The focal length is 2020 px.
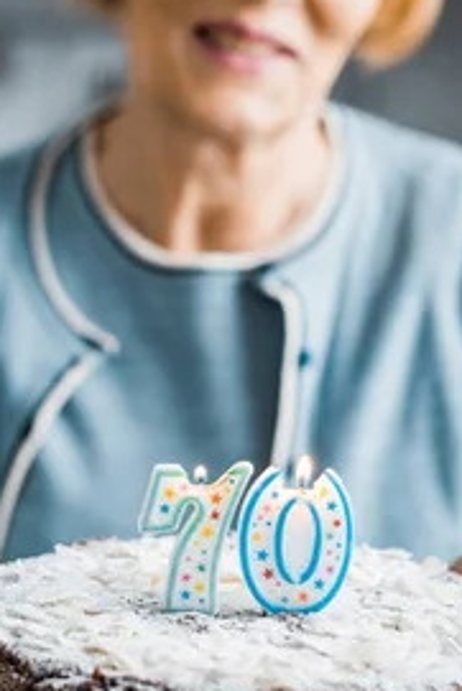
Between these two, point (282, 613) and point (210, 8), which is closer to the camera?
point (282, 613)

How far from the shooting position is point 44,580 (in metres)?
1.11

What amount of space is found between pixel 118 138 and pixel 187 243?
12 centimetres

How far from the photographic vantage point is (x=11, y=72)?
3712 millimetres

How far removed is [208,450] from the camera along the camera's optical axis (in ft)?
4.92

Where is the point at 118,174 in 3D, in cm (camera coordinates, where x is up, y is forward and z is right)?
(14, 161, -9)

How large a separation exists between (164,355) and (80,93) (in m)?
2.26

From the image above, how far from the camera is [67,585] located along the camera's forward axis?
110cm

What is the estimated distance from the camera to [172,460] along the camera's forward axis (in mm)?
1495

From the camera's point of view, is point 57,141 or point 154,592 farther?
point 57,141

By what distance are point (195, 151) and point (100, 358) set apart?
0.18 metres

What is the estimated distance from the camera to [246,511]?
1055 millimetres

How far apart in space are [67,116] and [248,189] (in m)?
2.21

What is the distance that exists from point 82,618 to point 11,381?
0.50 metres

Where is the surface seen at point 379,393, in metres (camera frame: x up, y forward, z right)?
(-0.04, 1.51, 0.11)

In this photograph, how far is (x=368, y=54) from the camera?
1734mm

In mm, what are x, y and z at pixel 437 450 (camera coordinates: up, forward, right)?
(-78, 1511, 154)

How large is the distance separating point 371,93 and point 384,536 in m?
2.33

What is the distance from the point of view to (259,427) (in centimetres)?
151

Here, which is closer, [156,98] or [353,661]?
[353,661]

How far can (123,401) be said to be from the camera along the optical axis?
151 centimetres
